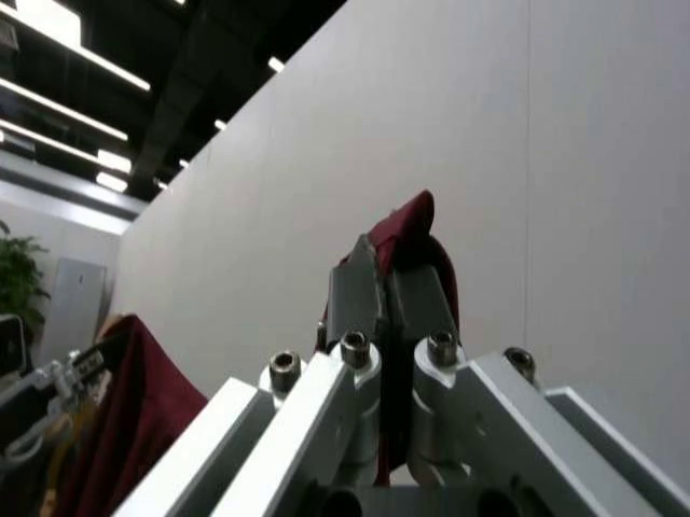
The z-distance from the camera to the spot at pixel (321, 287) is 107.0 cm.
